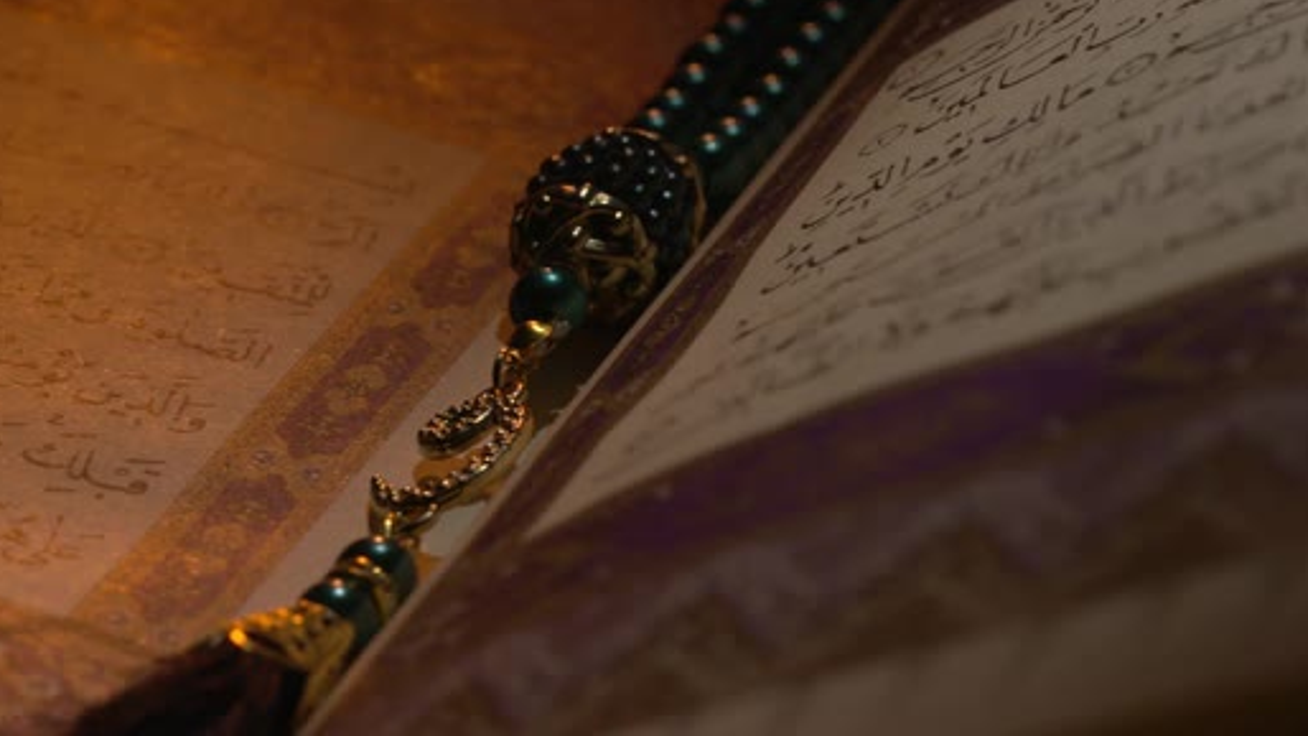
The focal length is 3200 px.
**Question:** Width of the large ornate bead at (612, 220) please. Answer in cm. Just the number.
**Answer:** 2.1

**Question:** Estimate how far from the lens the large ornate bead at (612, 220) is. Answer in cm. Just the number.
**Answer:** 32.6

